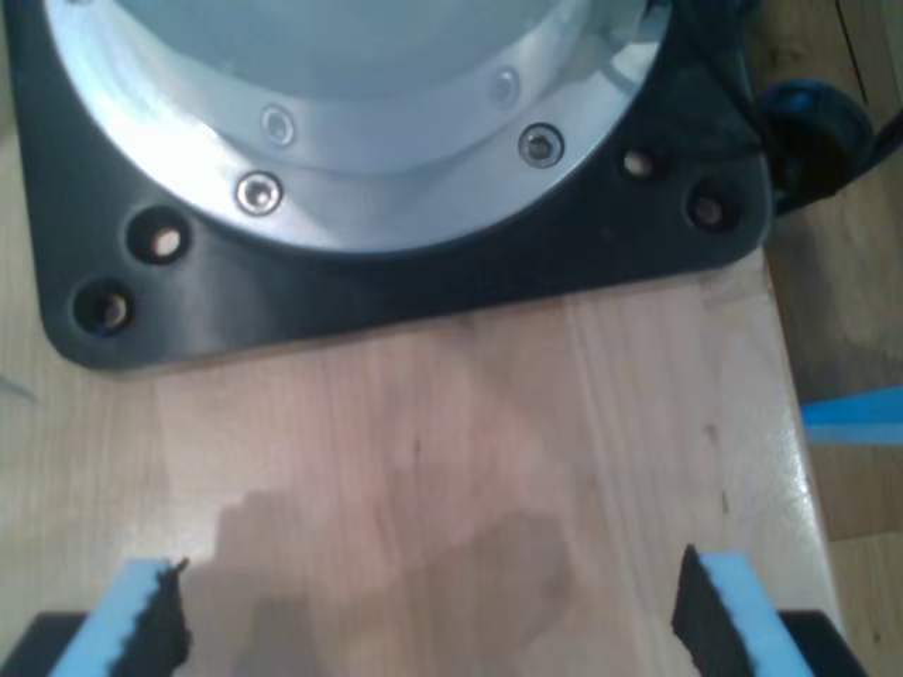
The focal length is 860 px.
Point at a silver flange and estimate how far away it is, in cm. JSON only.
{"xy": [395, 212], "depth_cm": 15.2}
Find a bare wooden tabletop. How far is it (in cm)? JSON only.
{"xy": [466, 450], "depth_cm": 17.2}
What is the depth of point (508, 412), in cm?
17.3
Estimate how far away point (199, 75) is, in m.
0.103
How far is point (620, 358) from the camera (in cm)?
17.5
